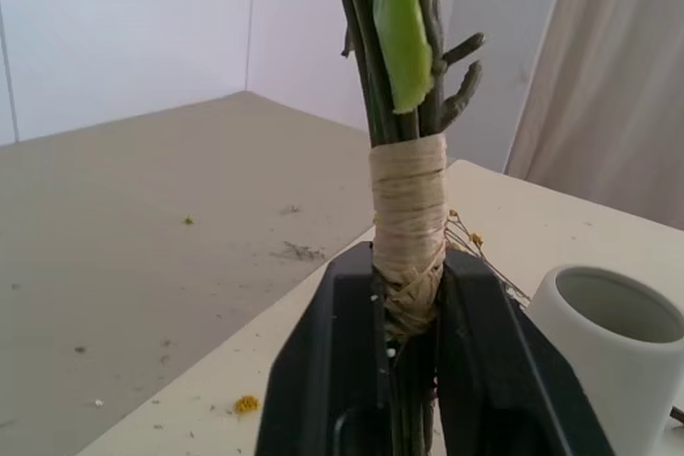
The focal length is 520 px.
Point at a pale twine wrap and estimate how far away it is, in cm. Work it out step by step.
Pixel: (406, 168)
Edge pixels: (375, 238), (443, 236)
Span in the image = √((443 - 375)² + (238 - 236)²) = 68 px
Actual span ≈ 1.0 cm
Distance = focal length × actual span / span in the image = 520 × 1.0 / 68 = 7.6 cm
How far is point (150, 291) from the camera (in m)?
0.378
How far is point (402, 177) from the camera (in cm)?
7.2
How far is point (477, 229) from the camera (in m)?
0.564
